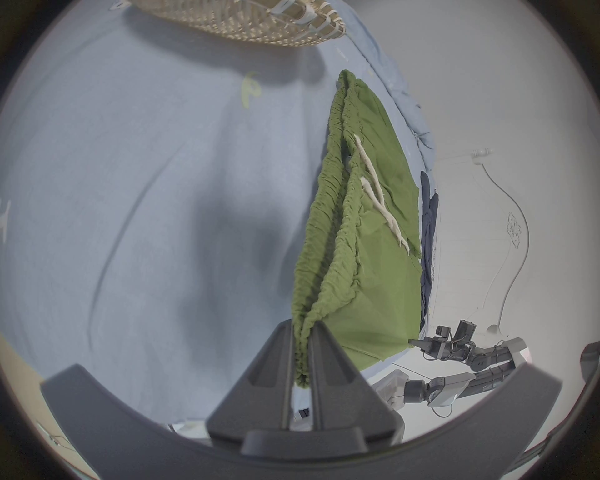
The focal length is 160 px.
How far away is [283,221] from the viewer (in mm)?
131

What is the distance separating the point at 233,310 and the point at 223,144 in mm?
116

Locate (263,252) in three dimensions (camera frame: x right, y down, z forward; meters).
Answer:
(-0.027, 0.009, 0.119)

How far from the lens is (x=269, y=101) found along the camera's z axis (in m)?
0.121

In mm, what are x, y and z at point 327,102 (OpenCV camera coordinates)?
(38, -186, 176)

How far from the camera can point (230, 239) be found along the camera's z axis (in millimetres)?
102

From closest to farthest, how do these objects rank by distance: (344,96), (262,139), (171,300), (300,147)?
(171,300), (262,139), (300,147), (344,96)

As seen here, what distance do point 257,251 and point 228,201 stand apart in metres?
0.041

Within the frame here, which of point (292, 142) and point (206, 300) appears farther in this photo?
point (292, 142)

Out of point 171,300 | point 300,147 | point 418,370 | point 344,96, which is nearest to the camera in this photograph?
point 171,300

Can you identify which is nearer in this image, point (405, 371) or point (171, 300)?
point (171, 300)

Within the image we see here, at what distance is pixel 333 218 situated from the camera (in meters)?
0.129

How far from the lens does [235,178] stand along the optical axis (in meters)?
0.105

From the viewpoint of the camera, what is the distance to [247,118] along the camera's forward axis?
0.355ft

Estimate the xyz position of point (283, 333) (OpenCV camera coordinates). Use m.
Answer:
(-0.009, 0.049, 0.077)

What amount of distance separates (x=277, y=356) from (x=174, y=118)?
0.151m

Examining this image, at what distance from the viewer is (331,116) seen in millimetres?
170

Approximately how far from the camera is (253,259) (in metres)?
0.113

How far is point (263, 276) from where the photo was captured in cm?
11.8

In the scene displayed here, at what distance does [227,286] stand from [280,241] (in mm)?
53

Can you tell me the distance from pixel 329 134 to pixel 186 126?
0.467 ft

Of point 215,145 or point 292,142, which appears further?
point 292,142
